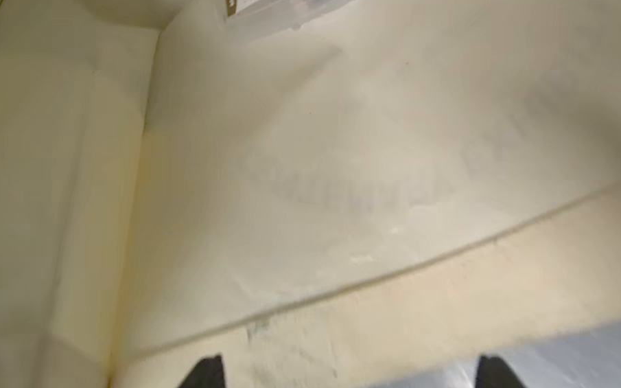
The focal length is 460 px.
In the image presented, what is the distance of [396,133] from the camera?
16.1cm

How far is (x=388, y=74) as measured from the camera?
6.43 inches

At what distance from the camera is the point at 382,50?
166 millimetres

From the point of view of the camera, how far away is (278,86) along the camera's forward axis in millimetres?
198

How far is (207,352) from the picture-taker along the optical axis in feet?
0.613

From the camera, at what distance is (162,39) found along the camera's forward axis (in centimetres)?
26.0

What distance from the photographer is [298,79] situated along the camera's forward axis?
0.625 feet

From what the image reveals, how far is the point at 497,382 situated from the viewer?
8.8cm
